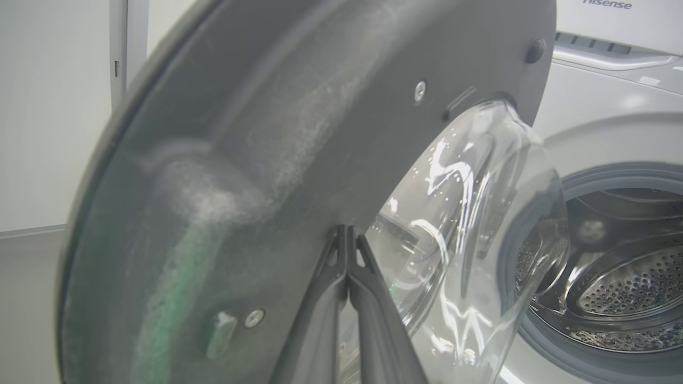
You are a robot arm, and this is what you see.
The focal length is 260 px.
Input: What's the camera depth reading for the spot at (583,138)? [centimeters]
Output: 33.6
Input: Any idea how far the spot at (612,142) is from the spot at (612,138)? [centimeters]
Output: 0.6
Input: Camera-to-spot at (612,138) range? [centimeters]
Output: 31.8
Input: Does the camera see the spot at (578,203) from a shorter distance than the spot at (627,155)? (Y/N)
Output: N
